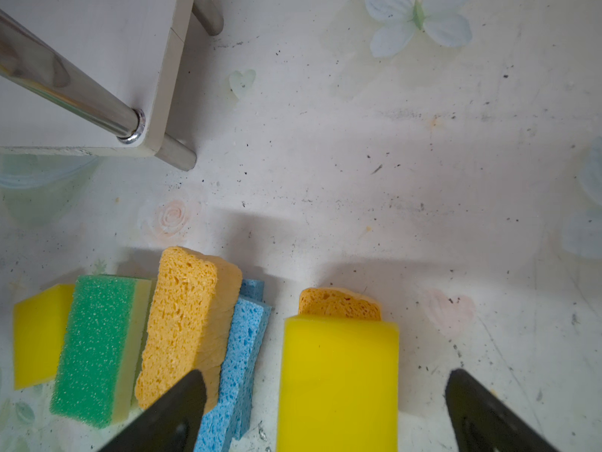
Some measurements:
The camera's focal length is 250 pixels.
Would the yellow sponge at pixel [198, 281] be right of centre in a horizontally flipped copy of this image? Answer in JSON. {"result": "yes"}
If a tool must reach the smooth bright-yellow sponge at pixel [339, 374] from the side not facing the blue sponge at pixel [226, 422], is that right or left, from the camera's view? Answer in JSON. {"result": "right"}
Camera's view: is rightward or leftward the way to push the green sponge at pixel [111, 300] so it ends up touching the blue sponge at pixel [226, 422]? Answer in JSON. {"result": "rightward"}
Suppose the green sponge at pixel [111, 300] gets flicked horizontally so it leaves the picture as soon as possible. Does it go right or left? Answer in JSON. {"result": "left"}
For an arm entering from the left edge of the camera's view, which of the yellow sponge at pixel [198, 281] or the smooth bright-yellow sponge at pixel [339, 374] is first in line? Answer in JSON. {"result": "the yellow sponge"}
